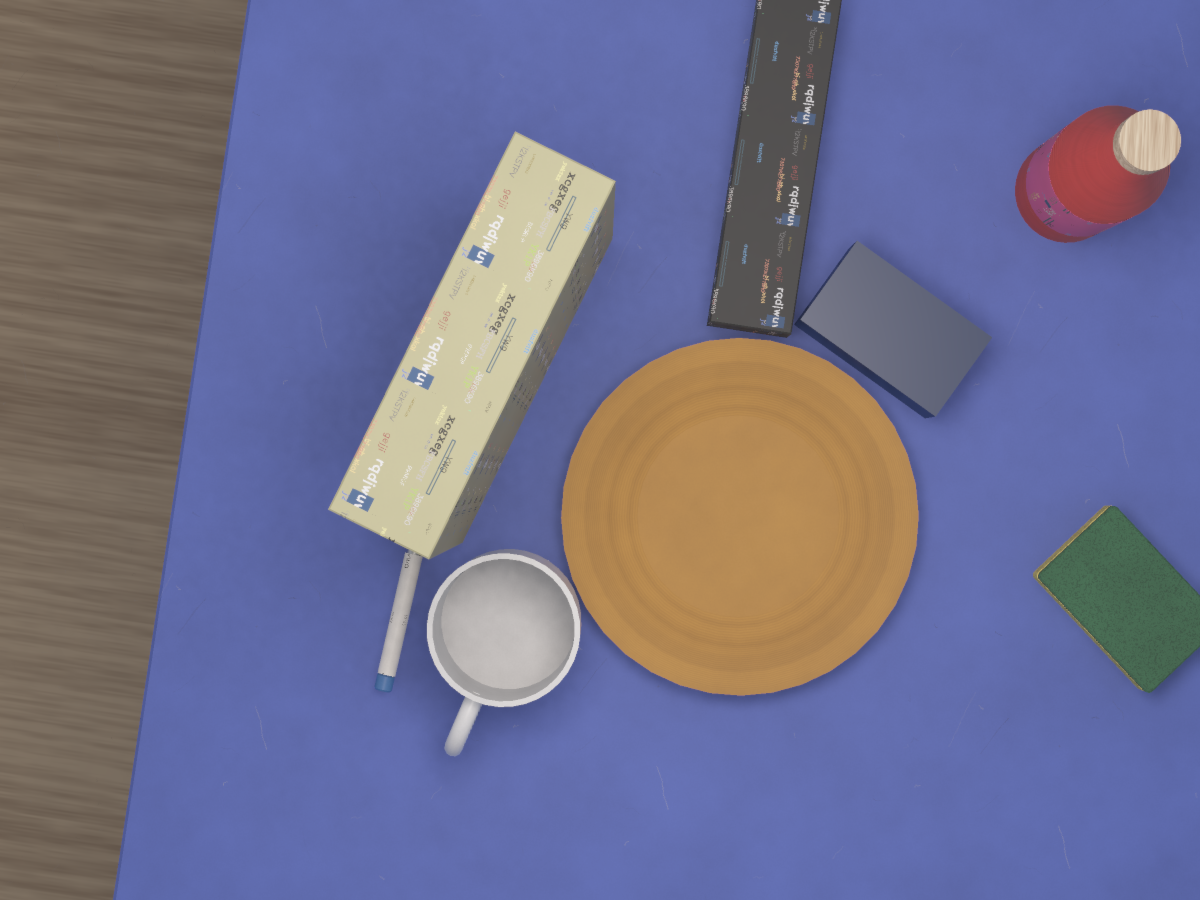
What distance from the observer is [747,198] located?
1.489 metres

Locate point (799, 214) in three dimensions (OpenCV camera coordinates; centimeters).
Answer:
(11.2, -13.2, 148.8)

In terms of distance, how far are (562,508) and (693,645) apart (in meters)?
0.108

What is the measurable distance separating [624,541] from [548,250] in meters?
0.329

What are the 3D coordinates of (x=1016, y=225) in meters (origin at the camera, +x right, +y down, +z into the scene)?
(0.239, -0.129, 1.528)

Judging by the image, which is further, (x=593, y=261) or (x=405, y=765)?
(x=405, y=765)

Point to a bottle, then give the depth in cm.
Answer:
[1096, 172], 135.6 cm

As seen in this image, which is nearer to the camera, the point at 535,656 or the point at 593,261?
the point at 593,261

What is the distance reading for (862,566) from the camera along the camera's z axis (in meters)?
1.515

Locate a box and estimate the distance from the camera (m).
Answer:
[480, 350], 1.225 m

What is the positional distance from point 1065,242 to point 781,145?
177 millimetres

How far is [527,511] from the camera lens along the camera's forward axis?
1527mm

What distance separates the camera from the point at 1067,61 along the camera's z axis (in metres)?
1.529

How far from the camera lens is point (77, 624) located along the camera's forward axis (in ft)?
8.105

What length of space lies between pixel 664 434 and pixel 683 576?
8.2 cm

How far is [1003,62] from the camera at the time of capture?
1529 millimetres

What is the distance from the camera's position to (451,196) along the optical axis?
152.9 centimetres

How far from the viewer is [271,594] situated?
152.6 centimetres
